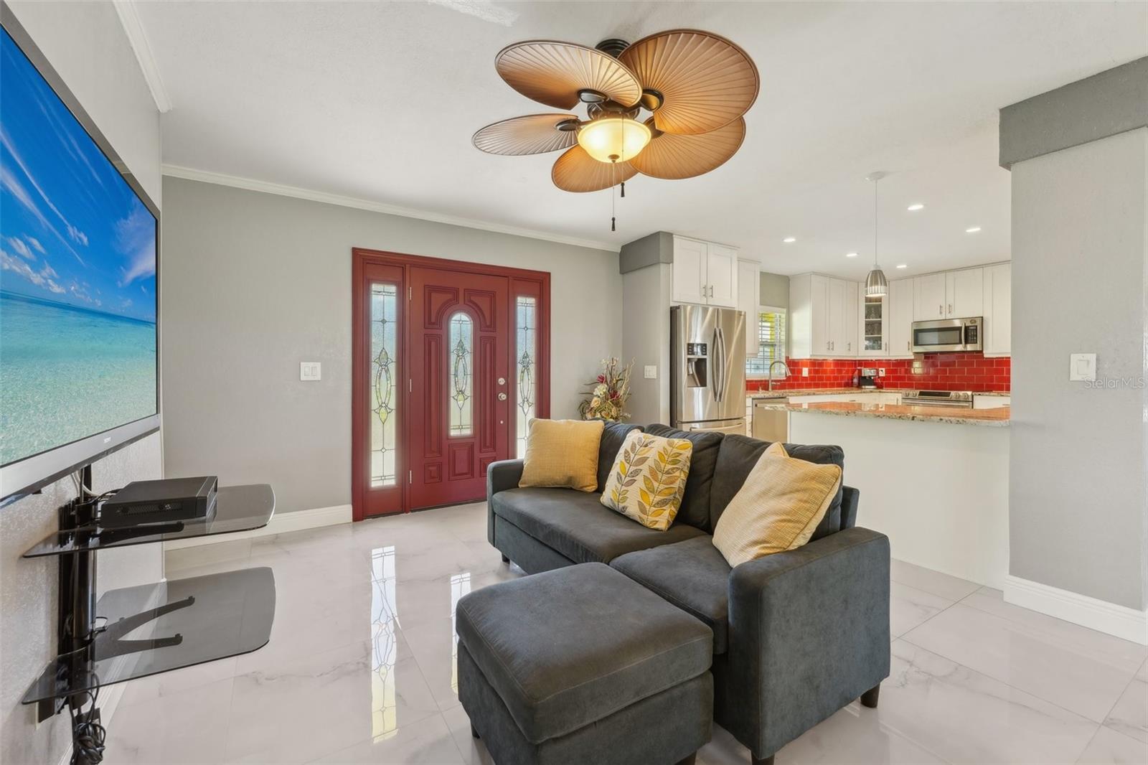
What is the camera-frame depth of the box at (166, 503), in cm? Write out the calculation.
Edge pixels: (100, 509), (216, 496)
True size across the line of sight ≈ 36.6 cm
Size in the image = √((216 − 100)² + (509 − 496)²) = 117 px
Focal length ≈ 450 px
Depth = focal length × true size ÷ size in the image = 450 × 36.6 ÷ 117 = 140.8 cm
